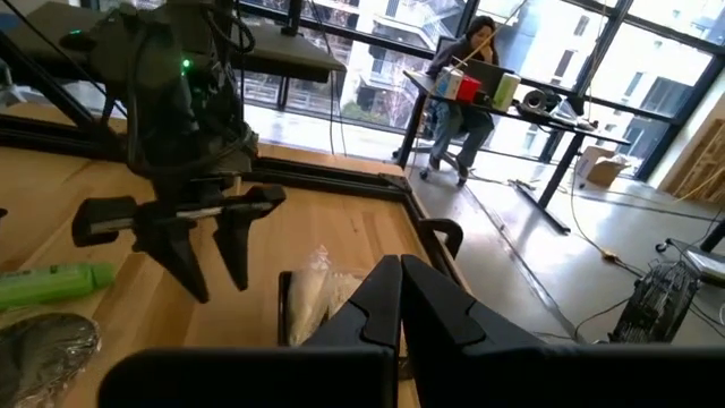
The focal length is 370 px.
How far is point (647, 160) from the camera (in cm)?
452.6
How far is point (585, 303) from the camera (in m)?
2.15
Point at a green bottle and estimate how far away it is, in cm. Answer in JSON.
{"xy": [59, 282], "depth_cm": 34.7}
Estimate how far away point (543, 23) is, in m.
3.45
